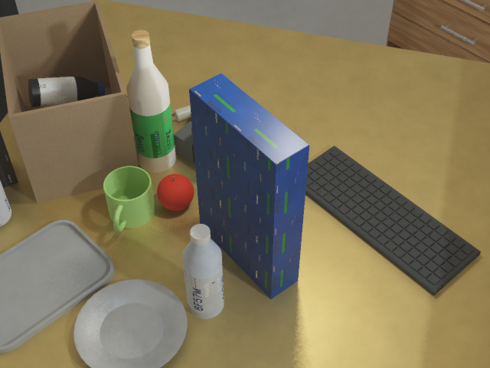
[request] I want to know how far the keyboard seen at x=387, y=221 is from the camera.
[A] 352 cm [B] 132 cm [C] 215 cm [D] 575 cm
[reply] B
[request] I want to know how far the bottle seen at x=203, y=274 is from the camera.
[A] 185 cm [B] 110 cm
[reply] B
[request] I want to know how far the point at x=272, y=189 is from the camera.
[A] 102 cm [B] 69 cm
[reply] A
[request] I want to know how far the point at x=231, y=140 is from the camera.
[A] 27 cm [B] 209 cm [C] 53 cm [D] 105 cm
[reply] D
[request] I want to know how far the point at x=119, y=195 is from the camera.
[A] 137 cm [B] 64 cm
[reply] A
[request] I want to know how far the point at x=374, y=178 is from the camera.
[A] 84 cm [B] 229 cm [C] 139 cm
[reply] C
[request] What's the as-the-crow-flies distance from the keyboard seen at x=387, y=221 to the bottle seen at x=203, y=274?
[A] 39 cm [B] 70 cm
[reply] A
